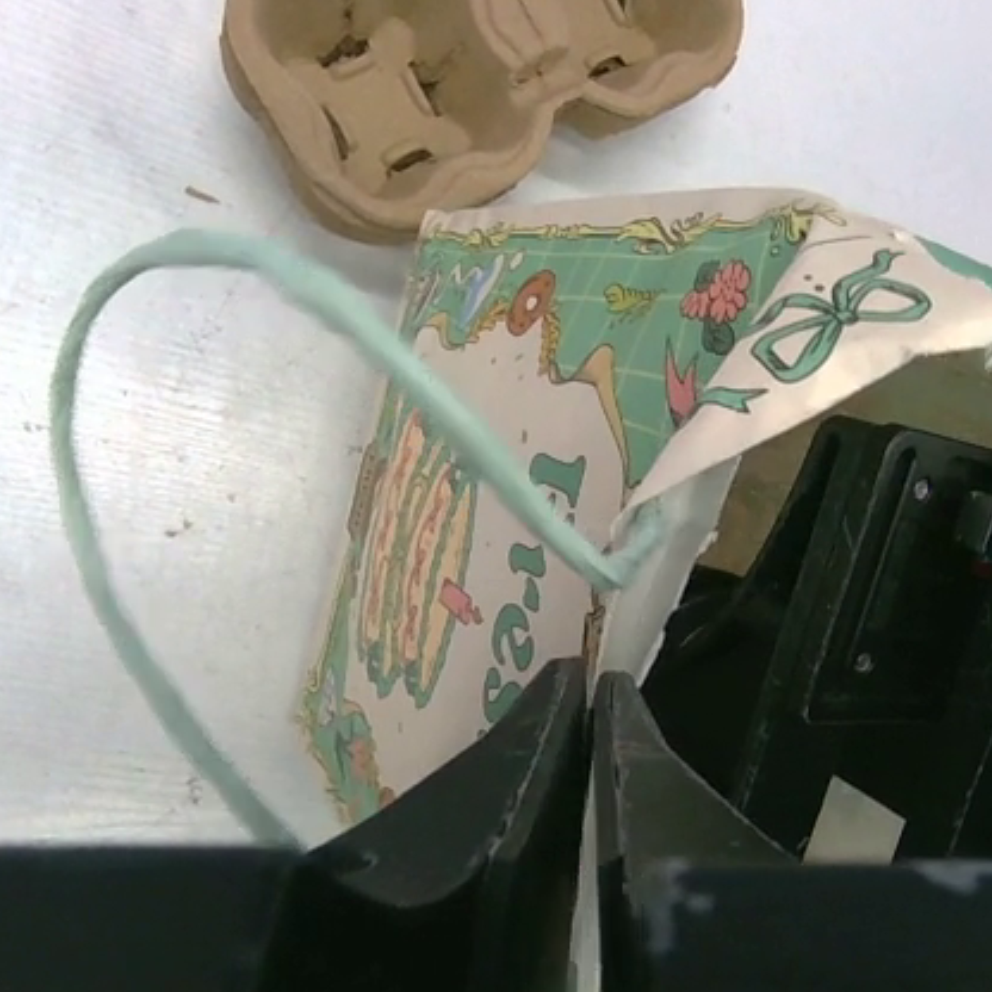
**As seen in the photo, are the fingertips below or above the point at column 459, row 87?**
Below.

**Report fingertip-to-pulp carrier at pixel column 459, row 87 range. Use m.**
0.311 m.

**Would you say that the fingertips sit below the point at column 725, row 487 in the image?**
Yes.

